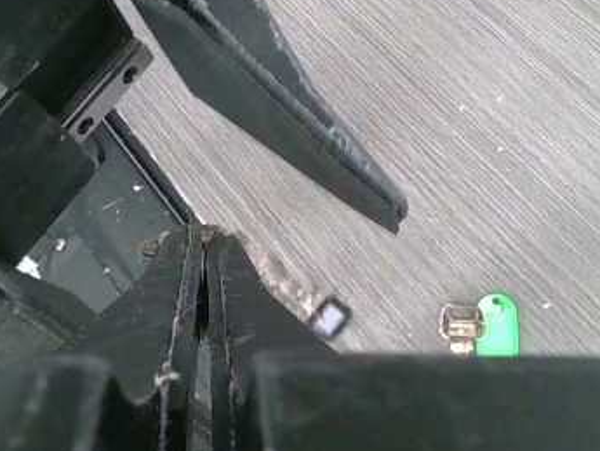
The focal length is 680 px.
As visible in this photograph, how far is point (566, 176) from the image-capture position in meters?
0.414

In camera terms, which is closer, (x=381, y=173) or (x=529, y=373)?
(x=529, y=373)

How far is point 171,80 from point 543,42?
0.798 feet

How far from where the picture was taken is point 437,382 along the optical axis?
1.42 inches

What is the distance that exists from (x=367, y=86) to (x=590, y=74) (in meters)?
0.131

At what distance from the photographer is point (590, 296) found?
0.402 meters

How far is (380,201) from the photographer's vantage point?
17.2cm

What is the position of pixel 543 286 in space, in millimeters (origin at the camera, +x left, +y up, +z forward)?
(-136, -33, 407)

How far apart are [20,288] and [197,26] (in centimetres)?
7.1

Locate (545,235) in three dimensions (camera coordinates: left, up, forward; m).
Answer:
(-0.139, -0.005, 0.411)

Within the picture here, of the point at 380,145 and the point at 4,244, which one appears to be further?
the point at 380,145

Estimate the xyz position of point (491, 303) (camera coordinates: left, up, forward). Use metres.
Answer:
(-0.107, -0.043, 0.407)

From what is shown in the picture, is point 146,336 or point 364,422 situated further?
point 146,336

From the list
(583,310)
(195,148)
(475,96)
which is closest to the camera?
(583,310)

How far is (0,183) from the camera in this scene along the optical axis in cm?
16.2

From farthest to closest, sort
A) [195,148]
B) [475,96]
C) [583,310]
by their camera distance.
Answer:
1. [195,148]
2. [475,96]
3. [583,310]

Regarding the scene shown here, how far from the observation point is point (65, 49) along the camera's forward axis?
17.3 centimetres

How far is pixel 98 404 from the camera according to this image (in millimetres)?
42

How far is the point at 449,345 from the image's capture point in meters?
0.411

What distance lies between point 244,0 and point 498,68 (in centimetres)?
32.0

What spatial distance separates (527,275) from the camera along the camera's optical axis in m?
0.409

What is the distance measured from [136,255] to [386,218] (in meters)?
0.302

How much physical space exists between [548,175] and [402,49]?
118mm
